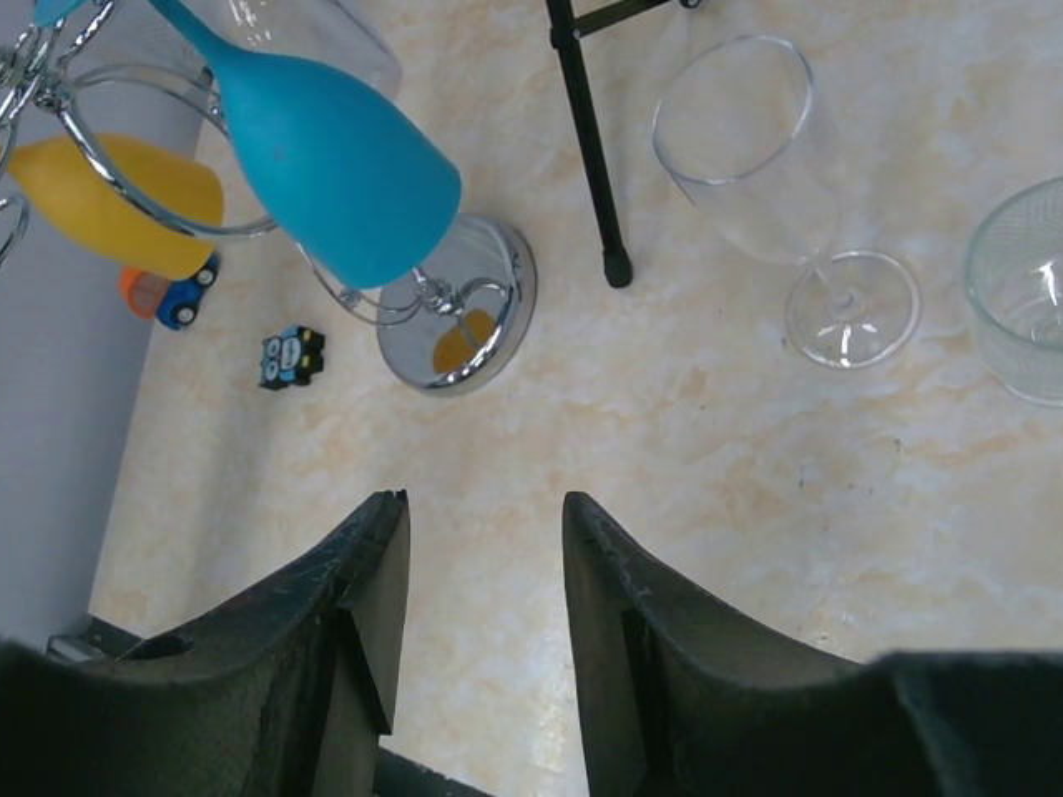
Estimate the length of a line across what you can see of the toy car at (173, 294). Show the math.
True span ≈ 8.3 cm
Edge pixels: (125, 301), (205, 290)
Span in pixels = sqrt((205 - 125)^2 + (301 - 290)^2) = 81 px
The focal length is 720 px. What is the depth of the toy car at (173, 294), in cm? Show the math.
Depth = focal length * true span / span in pixels = 720 * 8.3 / 81 = 73.8 cm
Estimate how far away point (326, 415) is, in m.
0.64
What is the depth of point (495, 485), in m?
0.51
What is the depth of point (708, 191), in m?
0.23
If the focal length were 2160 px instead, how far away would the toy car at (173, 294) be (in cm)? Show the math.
Depth = focal length * true span / span in pixels = 2160 * 8.3 / 81 = 221.3 cm
